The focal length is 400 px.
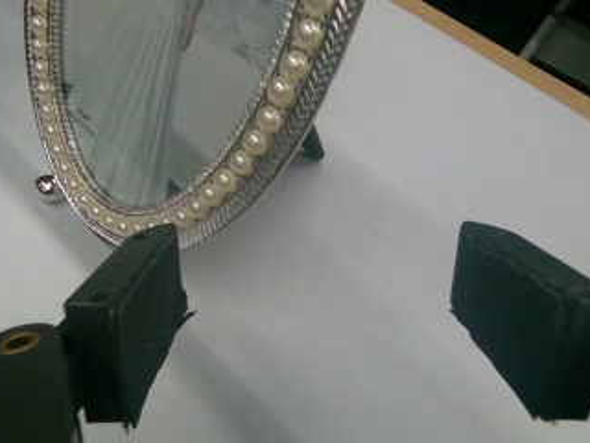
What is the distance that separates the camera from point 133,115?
0.450ft

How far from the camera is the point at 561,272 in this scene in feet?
0.241

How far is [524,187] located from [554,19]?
5.153 feet

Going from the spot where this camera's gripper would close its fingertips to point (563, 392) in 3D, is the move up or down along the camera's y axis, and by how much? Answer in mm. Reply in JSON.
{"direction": "down", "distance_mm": 22}

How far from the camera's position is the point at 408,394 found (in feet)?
0.530

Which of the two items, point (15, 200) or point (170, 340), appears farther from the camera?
point (15, 200)

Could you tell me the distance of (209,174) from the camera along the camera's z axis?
122 mm

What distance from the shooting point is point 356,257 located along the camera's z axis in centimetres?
19.7

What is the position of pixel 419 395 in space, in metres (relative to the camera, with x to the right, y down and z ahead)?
(0.050, 0.070, 0.162)

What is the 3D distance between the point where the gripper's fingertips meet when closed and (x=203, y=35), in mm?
69

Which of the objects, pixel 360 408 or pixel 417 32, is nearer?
pixel 360 408

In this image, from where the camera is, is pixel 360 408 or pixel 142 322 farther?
pixel 360 408

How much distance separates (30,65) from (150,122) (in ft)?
0.203

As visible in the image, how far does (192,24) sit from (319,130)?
0.137 metres

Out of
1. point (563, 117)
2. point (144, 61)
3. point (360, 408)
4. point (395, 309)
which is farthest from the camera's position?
point (563, 117)

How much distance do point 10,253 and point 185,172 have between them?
84 millimetres

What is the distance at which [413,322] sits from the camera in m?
0.182

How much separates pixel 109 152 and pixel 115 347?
0.103 m

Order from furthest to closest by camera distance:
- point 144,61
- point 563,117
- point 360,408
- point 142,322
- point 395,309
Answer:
point 563,117 → point 395,309 → point 360,408 → point 144,61 → point 142,322

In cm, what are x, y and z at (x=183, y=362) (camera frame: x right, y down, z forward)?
(-4.1, 5.2, 14.6)

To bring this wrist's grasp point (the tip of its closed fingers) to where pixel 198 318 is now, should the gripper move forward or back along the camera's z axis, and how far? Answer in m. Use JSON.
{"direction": "forward", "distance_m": 0.045}

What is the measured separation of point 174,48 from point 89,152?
5.7 centimetres

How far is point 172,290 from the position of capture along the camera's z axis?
0.292 ft

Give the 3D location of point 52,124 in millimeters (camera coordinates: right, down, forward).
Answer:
(-95, -38, 153)

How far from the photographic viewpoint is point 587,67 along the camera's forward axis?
58.50 inches

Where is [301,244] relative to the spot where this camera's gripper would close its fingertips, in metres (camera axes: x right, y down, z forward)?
(-0.002, 0.005, 0.080)

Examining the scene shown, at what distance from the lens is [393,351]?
0.171 metres
